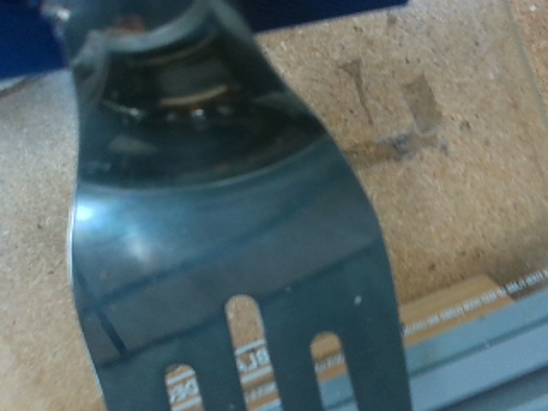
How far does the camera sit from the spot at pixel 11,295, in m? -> Approximately 0.241m.
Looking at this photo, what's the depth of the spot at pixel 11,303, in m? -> Approximately 0.242m.
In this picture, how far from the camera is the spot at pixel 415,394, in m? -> Approximately 0.178m.
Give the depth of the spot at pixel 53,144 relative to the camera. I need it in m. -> Approximately 0.225m.
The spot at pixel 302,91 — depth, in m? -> Approximately 0.221m.
